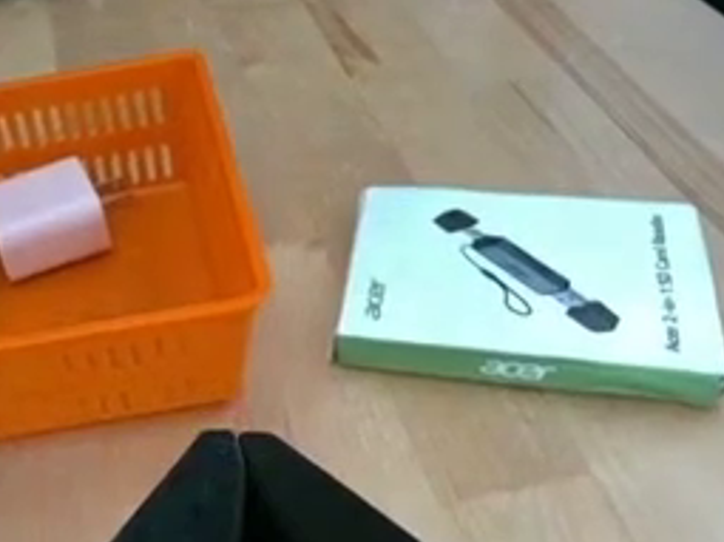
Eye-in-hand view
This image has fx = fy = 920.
- the depth at the pink square near [46, 219]?
- Approximately 33.5cm
- Where along the depth axis is the surface at [362, 225], counting from the camera?
- Approximately 35.4cm
- From this vantage point, how far off is the surface at [217, 123]?
- Approximately 33.2cm
- Guess how far the surface at [413, 350] is from the lens.
- Approximately 31.1cm
